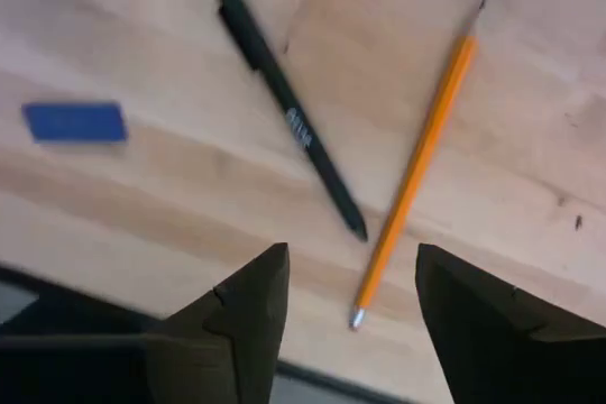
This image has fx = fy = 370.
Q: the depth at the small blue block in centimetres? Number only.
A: 19.2
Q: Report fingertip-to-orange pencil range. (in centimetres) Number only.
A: 8.7
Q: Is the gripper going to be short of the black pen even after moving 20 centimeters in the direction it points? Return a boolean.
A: False
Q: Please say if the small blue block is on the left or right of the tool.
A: left
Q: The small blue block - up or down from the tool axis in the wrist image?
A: up
